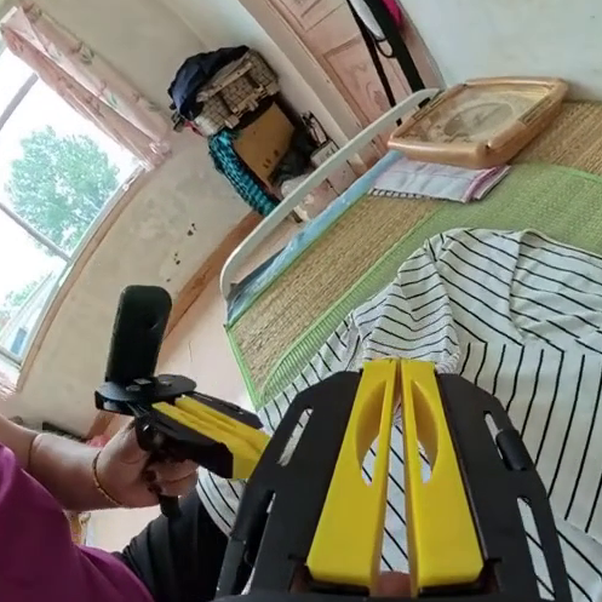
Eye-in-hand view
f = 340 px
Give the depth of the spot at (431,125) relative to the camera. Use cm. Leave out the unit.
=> 86.2
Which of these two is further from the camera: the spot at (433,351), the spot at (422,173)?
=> spot at (422,173)
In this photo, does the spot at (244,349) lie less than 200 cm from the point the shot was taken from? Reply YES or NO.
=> YES.
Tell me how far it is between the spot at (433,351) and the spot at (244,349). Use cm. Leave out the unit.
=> 52.7
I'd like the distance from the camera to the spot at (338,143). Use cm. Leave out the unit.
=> 224.6
